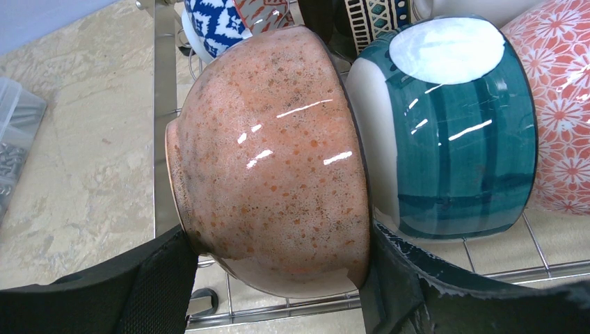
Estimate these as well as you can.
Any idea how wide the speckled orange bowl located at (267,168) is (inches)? 3 inches
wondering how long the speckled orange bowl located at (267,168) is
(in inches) 4 inches
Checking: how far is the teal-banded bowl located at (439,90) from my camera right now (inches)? 4 inches
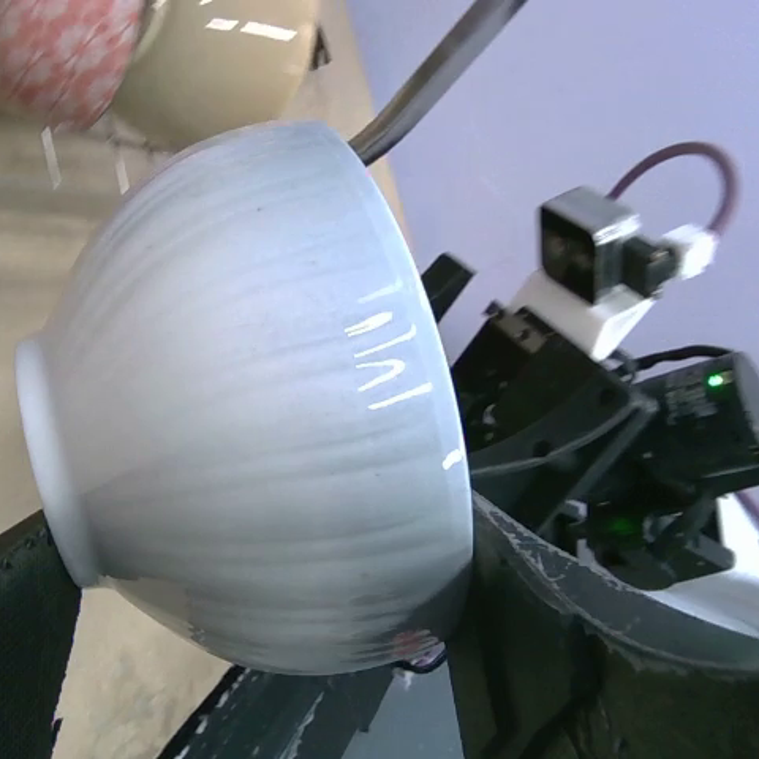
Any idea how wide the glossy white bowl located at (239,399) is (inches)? 3 inches
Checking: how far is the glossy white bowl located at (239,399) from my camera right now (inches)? 4 inches
